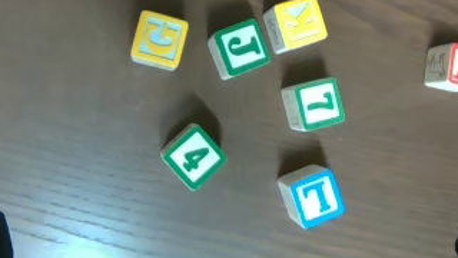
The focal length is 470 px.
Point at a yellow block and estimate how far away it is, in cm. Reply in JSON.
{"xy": [162, 30], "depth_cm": 28.7}
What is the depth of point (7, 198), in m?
0.29
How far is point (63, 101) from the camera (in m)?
0.30
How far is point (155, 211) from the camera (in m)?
0.31
